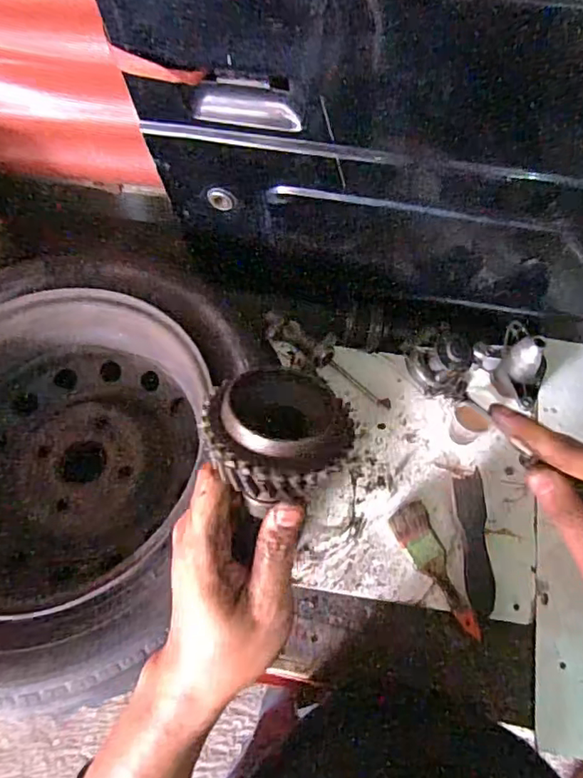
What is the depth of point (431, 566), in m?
0.74
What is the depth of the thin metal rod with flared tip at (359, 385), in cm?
86.0
